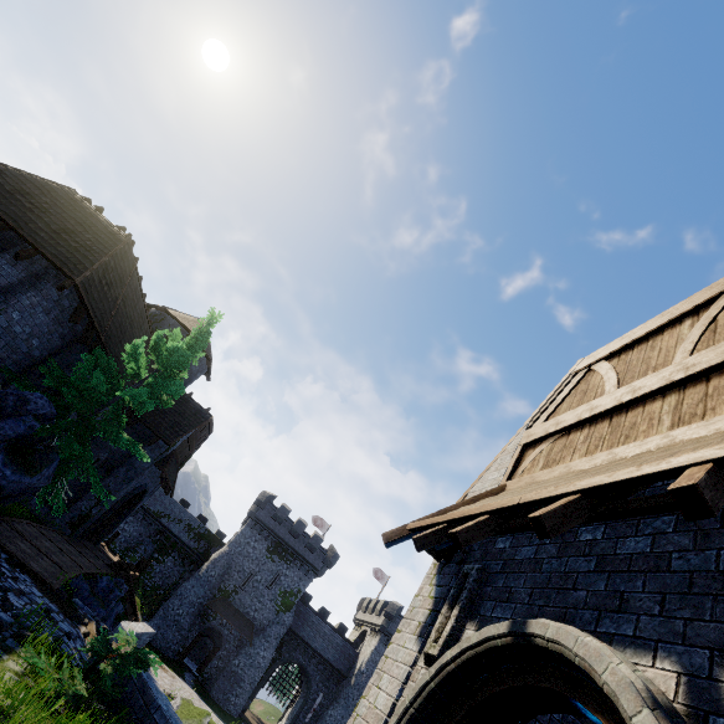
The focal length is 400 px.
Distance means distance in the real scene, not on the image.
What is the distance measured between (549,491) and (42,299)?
14792 mm

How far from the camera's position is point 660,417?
4.52 m

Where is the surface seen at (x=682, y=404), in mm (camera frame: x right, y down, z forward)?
(3653, 493, 4373)

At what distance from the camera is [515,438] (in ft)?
24.0

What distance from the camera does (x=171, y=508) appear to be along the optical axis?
45.7 meters

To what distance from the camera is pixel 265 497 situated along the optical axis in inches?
1816

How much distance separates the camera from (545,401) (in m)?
7.38

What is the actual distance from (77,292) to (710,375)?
15359mm

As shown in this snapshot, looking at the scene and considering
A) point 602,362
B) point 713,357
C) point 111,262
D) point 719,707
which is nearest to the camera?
point 719,707

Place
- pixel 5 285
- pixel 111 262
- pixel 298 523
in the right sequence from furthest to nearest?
pixel 298 523 > pixel 111 262 > pixel 5 285

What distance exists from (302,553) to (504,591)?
4560 cm

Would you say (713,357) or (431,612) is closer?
(713,357)

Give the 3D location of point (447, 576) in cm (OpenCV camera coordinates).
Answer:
(129, 321, 575)

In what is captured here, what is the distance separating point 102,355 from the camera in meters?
13.6

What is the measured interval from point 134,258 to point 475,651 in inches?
747

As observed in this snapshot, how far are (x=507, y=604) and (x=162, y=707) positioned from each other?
6.86m

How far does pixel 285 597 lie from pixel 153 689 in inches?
1601

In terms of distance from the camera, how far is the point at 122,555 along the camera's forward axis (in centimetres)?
4262

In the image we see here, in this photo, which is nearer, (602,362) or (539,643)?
(539,643)

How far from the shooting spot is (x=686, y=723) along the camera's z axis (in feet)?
7.34

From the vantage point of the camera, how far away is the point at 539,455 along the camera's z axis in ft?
20.8

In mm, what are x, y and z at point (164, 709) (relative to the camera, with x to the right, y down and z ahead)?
(-3509, 6241, 7034)

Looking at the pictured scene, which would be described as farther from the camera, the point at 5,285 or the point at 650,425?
the point at 5,285
